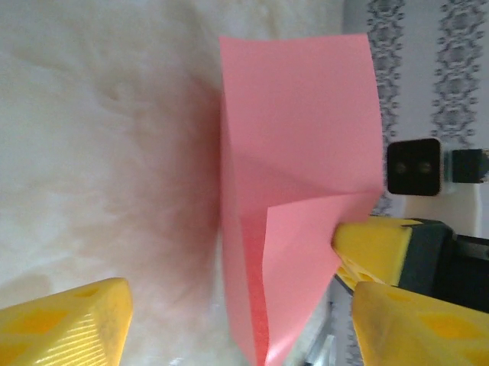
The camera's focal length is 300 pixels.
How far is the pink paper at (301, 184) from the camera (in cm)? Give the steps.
Actual span ~ 16.7 cm
Opposite edges: (301, 40), (302, 328)
Apparent span = sqrt((302 - 301)**2 + (328 - 40)**2) = 288 px
Depth = focal length * actual span / apparent span = 300 * 16.7 / 288 = 17.4 cm
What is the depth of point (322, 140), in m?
0.177
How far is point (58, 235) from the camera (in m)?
0.136
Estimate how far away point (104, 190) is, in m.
0.155
